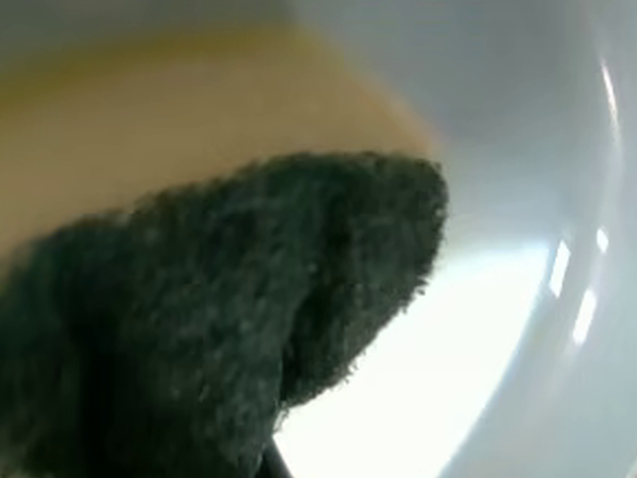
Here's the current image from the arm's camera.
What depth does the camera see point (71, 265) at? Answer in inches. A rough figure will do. 3in.
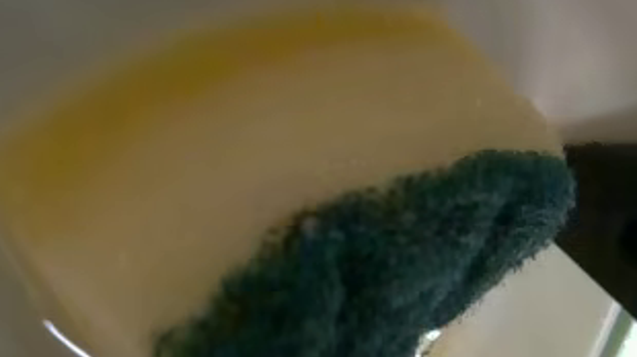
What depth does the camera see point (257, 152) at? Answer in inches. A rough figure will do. 3in.
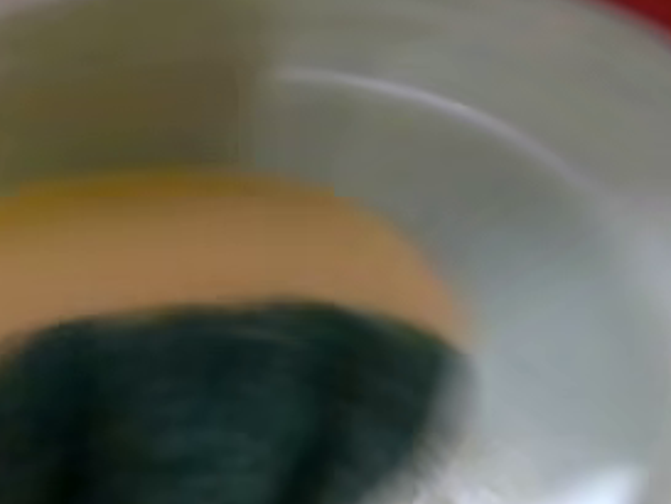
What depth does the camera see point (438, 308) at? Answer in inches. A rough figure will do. 4in.
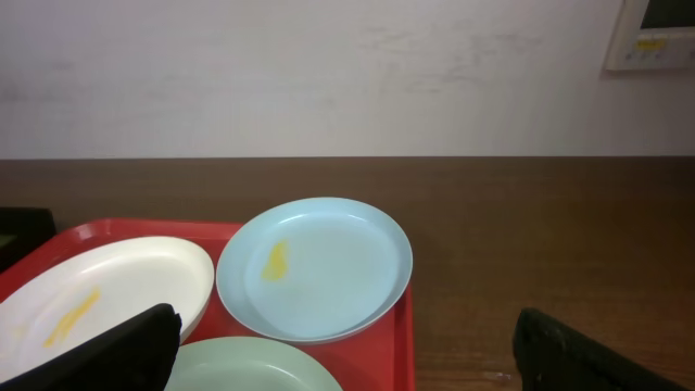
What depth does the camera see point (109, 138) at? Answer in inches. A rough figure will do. 26in.
